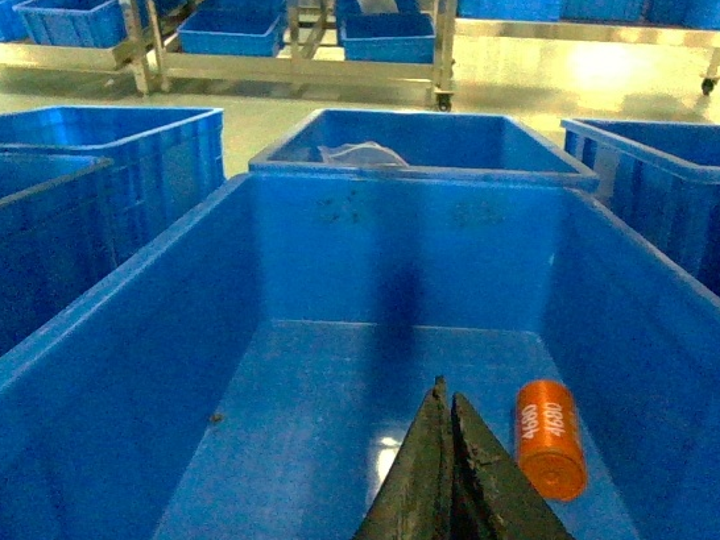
Question: how big is the orange cap at (551, 439) lengthwise
In centimeters, please. Roughly is fine. Format: JSON
Answer: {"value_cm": 9}

Question: open gripper how much for the orange cap at (551, 439)? In centimeters, please. Roughly is fine. Format: JSON
Answer: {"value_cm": 4}

Question: Estimate depth: the orange cap at (551, 439). In centimeters, please. Roughly is fine. Format: JSON
Answer: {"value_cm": 35}

